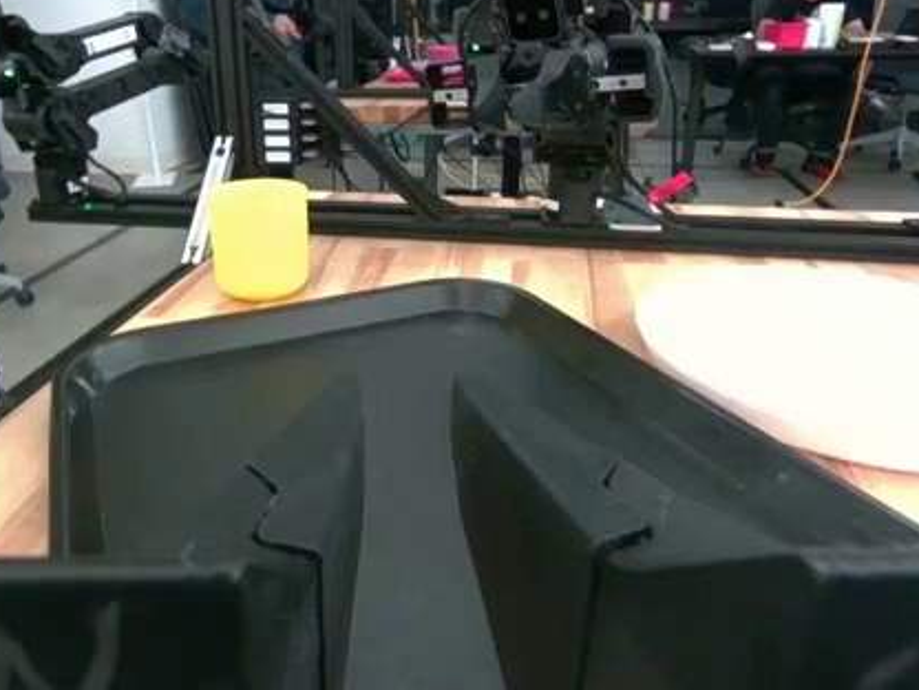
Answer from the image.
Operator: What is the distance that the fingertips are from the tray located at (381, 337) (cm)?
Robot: 43.5
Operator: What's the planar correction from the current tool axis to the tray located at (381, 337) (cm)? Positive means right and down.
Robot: (0.7, 16.8)
